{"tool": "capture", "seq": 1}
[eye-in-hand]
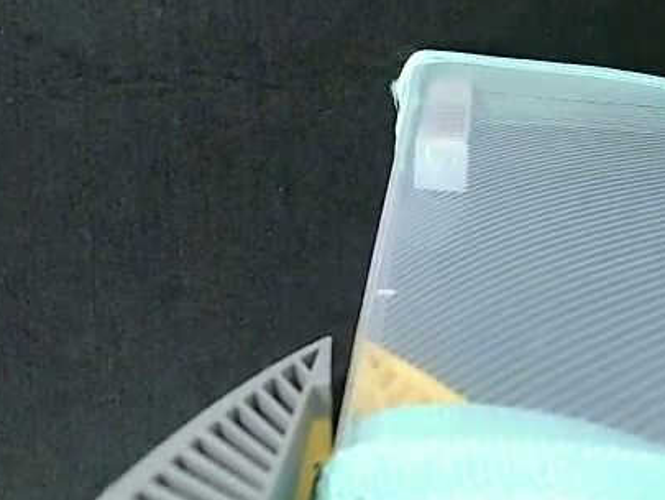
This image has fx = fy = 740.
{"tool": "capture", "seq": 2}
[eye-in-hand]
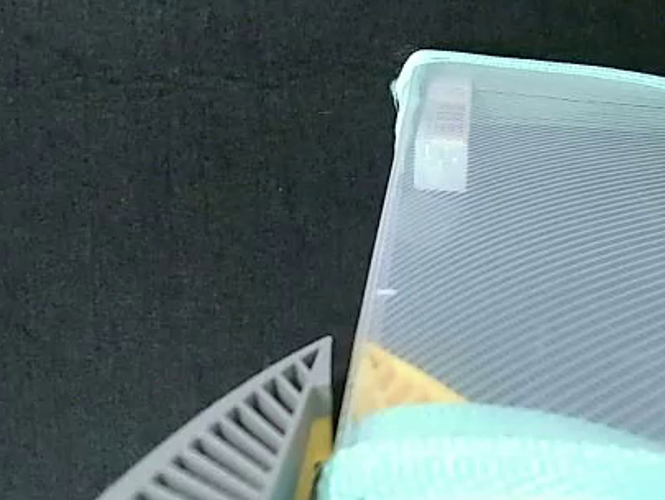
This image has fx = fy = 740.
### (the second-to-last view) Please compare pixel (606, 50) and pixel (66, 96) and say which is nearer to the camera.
pixel (606, 50)

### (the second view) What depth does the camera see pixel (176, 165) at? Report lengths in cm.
31.9 cm

